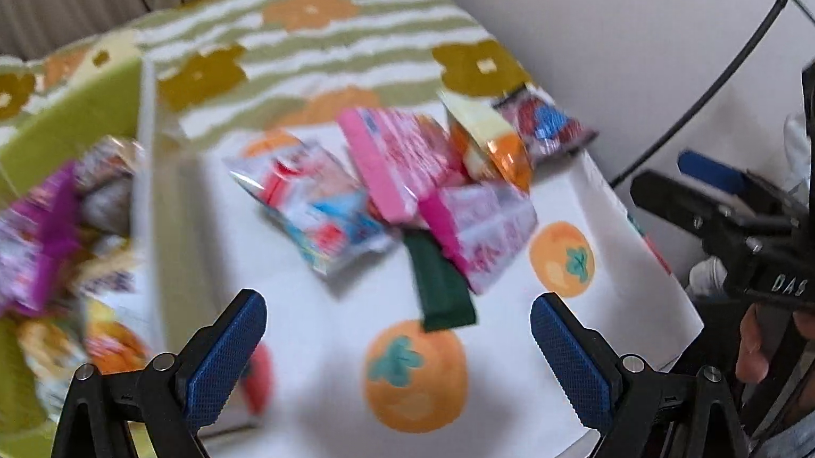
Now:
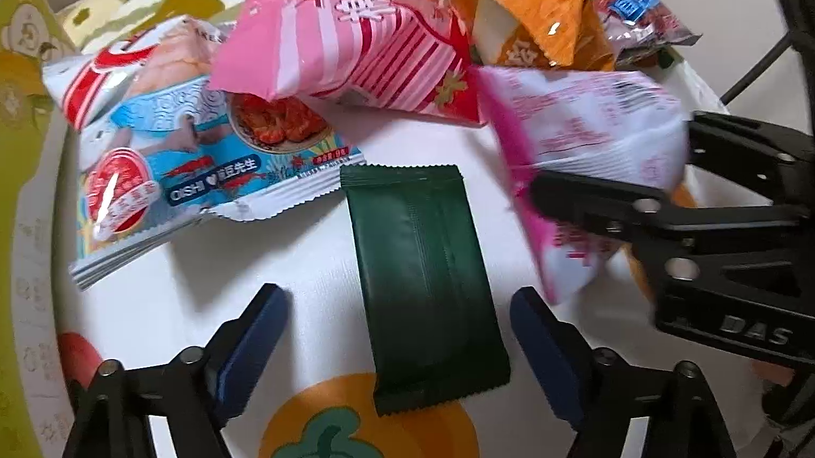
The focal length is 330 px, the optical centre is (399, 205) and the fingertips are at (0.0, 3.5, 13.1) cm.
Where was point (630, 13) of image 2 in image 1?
[545, 134]
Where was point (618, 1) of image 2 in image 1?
[539, 127]
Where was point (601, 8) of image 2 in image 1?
[529, 132]
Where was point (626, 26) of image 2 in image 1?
[542, 144]
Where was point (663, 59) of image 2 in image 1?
[573, 151]
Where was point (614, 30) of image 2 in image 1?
[535, 148]
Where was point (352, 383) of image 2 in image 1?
[408, 323]
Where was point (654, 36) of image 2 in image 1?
[560, 147]
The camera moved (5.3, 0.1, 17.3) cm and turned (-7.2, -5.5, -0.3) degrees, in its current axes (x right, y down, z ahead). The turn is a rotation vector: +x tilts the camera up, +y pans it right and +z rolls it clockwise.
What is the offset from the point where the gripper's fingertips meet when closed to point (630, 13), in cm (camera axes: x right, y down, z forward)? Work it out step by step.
Match in image 1: (545, 134)
Lens distortion: too large to triangulate
Estimated depth ≈ 13.4 cm
Right of the camera ≈ 13.8 cm
Down from the camera ≈ -11.5 cm
Offset = (right, down, depth) - fingertips = (13.8, -11.5, 13.4) - (0.0, 3.5, 13.1) = (13.8, -15.0, 0.3) cm
Would the fingertips close on that exact spot? no
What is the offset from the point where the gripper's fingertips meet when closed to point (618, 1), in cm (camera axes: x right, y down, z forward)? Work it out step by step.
Match in image 1: (539, 127)
Lens distortion: too large to triangulate
Estimated depth ≈ 13.8 cm
Right of the camera ≈ 13.4 cm
Down from the camera ≈ -12.4 cm
Offset = (right, down, depth) - fingertips = (13.4, -12.4, 13.8) - (0.0, 3.5, 13.1) = (13.4, -15.9, 0.7) cm
Would the fingertips close on that exact spot? no
